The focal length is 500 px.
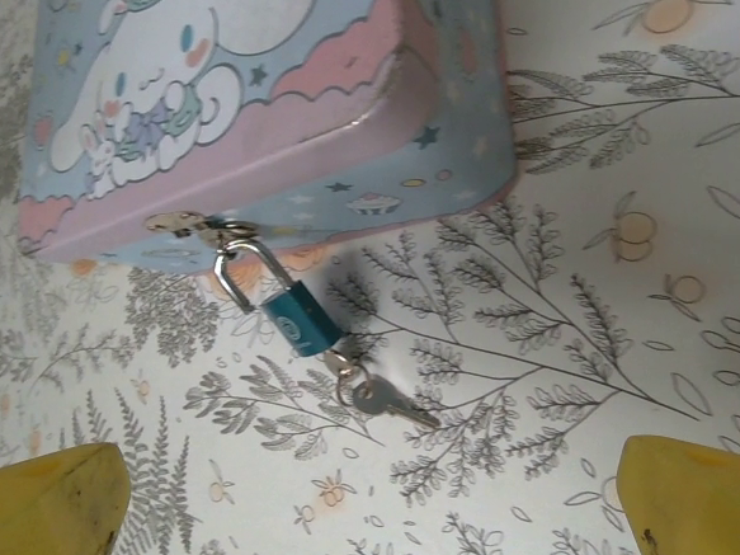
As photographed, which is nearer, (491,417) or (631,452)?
(631,452)

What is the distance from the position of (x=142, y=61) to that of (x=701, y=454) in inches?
6.63

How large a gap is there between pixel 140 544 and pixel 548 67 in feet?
0.884

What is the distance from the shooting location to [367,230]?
0.177 meters

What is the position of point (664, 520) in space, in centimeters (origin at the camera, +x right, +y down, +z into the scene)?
(4.9, 4.0, 8.2)

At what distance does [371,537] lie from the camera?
0.545ft

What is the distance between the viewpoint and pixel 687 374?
0.122 metres

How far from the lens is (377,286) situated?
7.04 inches

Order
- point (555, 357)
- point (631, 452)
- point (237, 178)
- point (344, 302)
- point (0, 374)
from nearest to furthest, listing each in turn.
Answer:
point (631, 452), point (237, 178), point (555, 357), point (344, 302), point (0, 374)

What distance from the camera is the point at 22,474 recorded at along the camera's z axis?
0.078 m

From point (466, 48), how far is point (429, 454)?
119mm

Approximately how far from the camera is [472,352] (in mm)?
155

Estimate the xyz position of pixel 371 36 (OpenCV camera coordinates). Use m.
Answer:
(0.000, -0.047, 0.096)

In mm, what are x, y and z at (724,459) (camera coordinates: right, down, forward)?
(57, 29, 79)

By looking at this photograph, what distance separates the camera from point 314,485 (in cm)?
18.3

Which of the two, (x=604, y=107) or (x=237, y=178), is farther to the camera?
(x=604, y=107)

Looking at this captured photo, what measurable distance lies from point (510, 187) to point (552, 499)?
0.300ft

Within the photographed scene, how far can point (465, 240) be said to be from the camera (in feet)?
0.530

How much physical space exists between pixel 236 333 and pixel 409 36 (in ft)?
0.512

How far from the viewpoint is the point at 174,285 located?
0.250 meters

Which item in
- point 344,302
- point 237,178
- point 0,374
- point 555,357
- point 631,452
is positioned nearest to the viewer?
point 631,452

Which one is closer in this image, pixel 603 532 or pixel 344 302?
pixel 603 532

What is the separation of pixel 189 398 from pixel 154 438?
0.110ft
